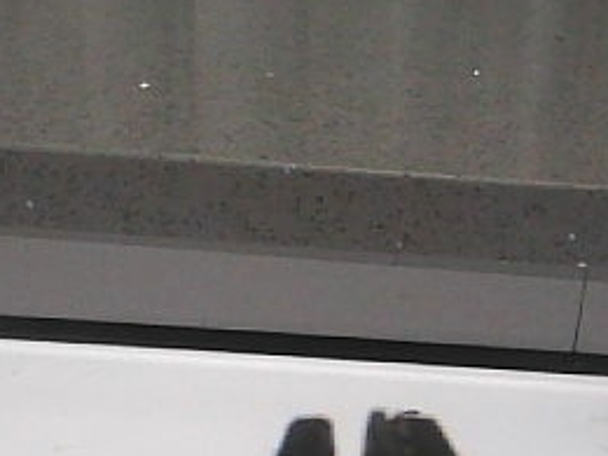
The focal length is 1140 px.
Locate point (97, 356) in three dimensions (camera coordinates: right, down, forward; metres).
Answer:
(-0.096, 0.060, 0.538)

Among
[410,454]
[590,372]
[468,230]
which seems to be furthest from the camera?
[590,372]

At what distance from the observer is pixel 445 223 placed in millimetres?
512

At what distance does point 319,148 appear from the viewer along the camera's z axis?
20.95 inches

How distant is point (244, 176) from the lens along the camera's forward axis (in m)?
0.511

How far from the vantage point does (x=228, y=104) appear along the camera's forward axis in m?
0.594

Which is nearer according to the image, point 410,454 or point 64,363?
point 410,454

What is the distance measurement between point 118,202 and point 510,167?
7.03 inches

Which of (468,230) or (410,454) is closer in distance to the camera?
(410,454)

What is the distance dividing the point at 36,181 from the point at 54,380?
89 mm

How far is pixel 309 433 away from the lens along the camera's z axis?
0.400ft

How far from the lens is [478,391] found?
522 millimetres

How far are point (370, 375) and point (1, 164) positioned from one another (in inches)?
7.54

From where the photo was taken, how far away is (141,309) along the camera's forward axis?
55.0 centimetres

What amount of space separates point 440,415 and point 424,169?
0.358ft

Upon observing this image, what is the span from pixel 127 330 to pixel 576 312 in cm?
21.5

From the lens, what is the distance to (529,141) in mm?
560

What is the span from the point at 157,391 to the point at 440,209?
0.490ft

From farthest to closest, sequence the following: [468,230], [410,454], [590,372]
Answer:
[590,372] → [468,230] → [410,454]

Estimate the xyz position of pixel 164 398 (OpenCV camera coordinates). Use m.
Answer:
(-0.061, 0.075, 0.505)

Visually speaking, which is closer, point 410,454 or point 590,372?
point 410,454

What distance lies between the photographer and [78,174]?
0.516m

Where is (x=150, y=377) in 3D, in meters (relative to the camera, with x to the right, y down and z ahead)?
(-0.069, 0.068, 0.522)
